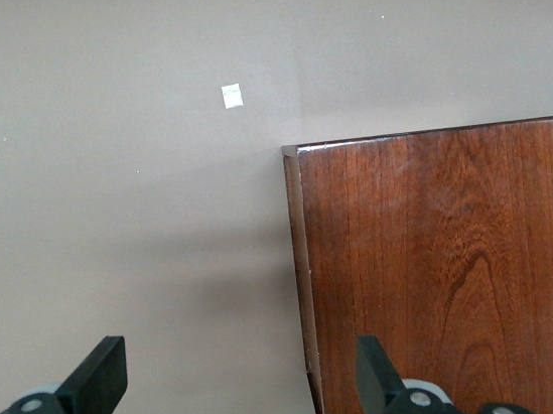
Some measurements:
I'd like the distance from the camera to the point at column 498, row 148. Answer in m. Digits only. 0.346
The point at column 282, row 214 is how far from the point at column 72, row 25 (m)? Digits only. 0.375
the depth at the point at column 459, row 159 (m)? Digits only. 0.345
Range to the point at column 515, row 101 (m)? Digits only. 0.551
